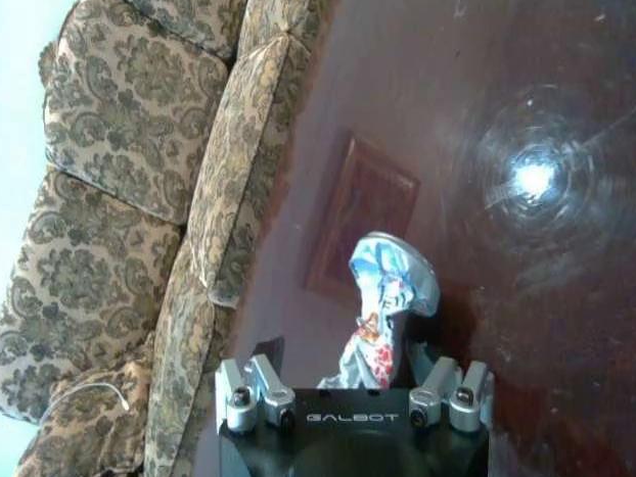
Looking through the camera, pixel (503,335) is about 16.0 centimeters away.
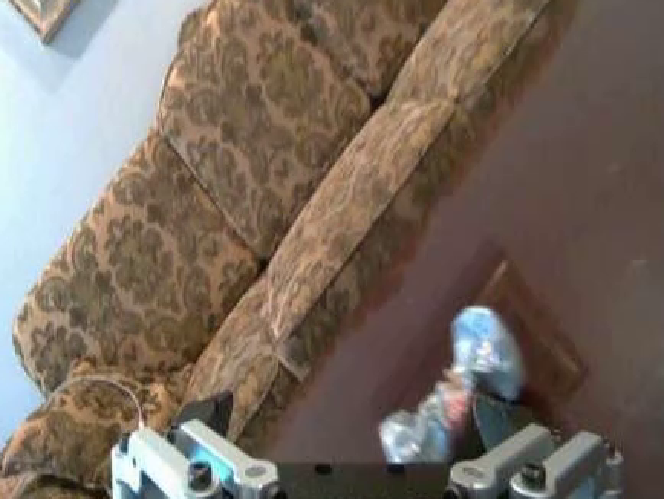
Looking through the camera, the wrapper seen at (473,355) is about 35.4 centimeters away.
